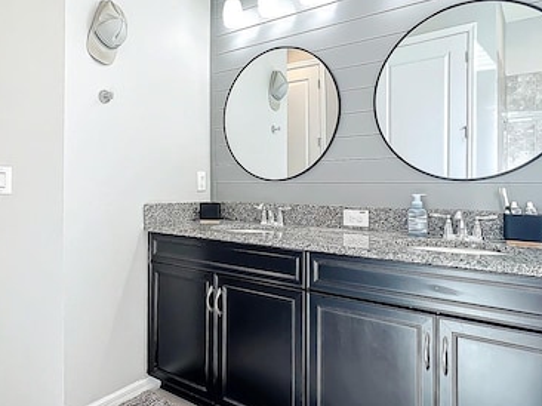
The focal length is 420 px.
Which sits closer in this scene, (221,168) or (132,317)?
(132,317)

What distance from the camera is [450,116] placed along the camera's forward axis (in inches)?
77.7

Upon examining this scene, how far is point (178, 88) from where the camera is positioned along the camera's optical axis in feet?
7.94

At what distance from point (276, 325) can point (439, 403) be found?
633mm

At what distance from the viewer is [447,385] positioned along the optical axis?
57.3 inches

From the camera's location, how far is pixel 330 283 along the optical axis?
1665mm

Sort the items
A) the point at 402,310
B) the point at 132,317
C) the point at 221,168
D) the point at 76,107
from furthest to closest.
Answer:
the point at 221,168, the point at 132,317, the point at 76,107, the point at 402,310

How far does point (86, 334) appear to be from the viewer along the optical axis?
6.34 feet

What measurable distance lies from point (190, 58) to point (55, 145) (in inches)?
43.0

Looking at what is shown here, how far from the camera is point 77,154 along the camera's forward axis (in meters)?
1.84

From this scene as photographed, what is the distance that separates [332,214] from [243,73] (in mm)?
1032

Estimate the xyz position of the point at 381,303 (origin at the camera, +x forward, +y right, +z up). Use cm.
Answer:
(157, 37, -35)

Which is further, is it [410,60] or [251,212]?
[251,212]

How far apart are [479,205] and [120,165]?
1664 millimetres

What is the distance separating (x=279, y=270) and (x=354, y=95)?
1014 millimetres

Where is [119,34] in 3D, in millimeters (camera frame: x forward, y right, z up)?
(1881, -731, 806)

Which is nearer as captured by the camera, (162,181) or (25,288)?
(25,288)

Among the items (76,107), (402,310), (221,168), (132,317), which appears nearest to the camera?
(402,310)

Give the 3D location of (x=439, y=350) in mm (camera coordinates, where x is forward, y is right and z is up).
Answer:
(1464, 526, -468)

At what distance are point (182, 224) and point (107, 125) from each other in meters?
0.68

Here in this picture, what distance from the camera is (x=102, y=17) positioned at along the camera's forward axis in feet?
5.99

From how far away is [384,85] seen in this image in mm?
2108

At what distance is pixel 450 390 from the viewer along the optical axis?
1.45 m
